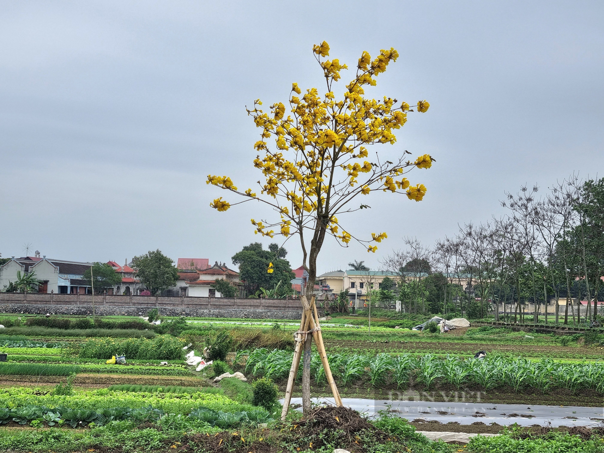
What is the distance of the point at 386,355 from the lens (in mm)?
12672

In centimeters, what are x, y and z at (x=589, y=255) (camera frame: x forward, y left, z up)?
(3425, -2002, -203)

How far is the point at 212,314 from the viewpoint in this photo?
40.7m

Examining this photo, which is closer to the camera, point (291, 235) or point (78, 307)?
point (291, 235)

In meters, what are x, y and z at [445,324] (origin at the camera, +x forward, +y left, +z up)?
(31.67, -9.25, -6.28)

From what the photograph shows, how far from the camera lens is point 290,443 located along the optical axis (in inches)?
213

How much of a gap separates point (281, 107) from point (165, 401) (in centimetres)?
597

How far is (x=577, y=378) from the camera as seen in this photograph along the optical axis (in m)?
11.7

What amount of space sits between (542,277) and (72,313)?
3698cm

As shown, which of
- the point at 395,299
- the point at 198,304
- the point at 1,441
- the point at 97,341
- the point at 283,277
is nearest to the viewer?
the point at 1,441

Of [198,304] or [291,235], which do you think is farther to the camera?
[198,304]

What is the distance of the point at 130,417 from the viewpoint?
6973 mm

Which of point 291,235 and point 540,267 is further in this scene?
point 540,267

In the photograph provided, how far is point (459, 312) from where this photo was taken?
44.9m

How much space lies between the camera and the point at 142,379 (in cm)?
1211

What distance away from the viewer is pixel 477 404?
33.7 ft

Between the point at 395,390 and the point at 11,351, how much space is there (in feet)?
41.8

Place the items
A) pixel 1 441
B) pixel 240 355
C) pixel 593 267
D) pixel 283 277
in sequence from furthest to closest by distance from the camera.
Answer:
pixel 283 277
pixel 593 267
pixel 240 355
pixel 1 441

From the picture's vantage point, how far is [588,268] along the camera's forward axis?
34.1m

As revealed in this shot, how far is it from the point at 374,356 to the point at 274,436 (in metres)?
9.46

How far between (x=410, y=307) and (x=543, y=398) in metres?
34.1

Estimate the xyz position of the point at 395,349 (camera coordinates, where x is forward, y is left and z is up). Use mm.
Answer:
(19219, -3659, -4790)

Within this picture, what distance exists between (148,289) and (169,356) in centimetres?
4733
